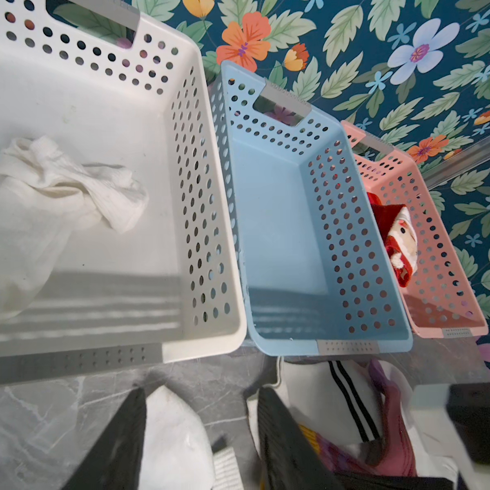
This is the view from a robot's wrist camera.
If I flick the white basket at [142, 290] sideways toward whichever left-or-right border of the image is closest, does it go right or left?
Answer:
left
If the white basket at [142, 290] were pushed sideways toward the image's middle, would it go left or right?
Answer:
right
